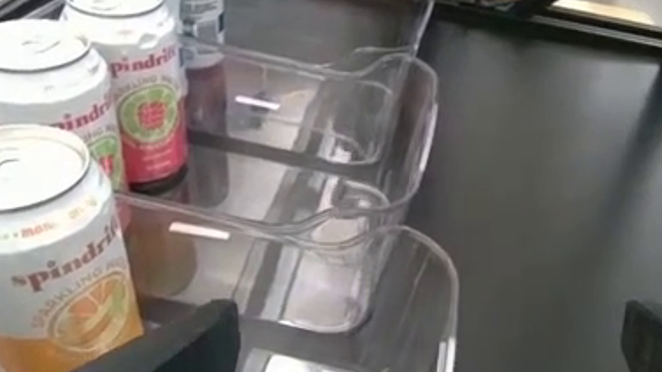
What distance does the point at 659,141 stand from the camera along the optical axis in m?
0.540

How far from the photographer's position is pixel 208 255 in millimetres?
316

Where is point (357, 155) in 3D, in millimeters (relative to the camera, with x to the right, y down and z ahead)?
(23, -25, 476)

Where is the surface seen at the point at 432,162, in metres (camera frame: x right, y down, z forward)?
(0.086, -0.020, 0.478)

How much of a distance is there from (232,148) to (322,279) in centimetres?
15.4

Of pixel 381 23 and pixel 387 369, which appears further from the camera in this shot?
pixel 381 23

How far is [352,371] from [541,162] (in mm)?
280

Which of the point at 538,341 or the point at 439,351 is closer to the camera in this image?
the point at 439,351

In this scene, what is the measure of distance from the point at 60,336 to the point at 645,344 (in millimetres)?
225

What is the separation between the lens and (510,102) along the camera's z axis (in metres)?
0.571

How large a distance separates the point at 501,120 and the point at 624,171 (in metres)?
0.122

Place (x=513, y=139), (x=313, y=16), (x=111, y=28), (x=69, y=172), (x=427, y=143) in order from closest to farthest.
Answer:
(x=69, y=172)
(x=427, y=143)
(x=111, y=28)
(x=513, y=139)
(x=313, y=16)

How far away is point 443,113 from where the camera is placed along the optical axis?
1.778ft

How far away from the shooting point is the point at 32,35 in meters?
0.307

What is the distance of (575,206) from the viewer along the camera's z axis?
448mm

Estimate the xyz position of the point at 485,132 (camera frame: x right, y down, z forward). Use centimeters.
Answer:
(14.4, -4.9, 52.2)

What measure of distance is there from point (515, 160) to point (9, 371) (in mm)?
398

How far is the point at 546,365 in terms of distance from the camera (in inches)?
12.76

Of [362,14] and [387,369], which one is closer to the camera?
[387,369]

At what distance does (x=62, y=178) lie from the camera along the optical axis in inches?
8.94

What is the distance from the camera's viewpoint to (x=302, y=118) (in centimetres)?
51.0

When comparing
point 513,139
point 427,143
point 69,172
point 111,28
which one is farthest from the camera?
point 513,139

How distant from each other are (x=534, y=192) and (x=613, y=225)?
6.7cm
